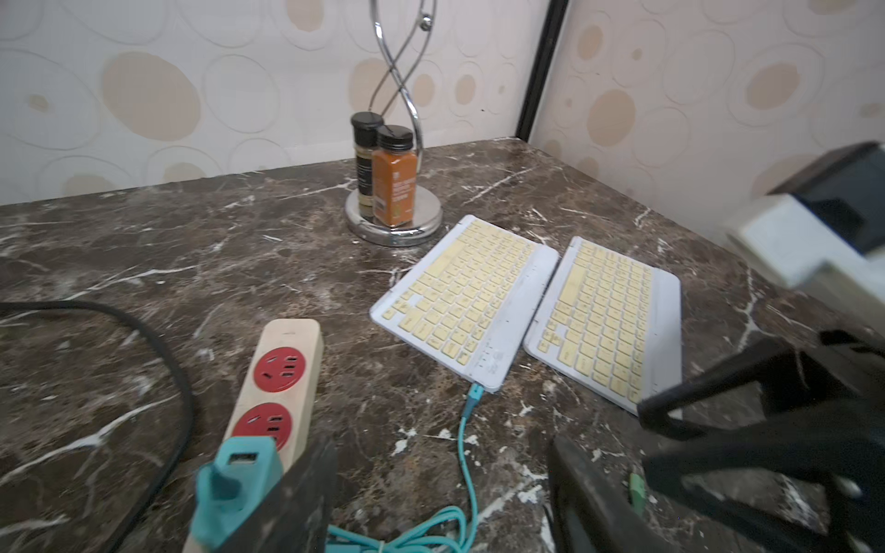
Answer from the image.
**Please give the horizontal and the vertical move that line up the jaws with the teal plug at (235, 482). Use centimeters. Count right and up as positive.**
-9.5, -5.7

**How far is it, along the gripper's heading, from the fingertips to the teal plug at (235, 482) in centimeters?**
2.6

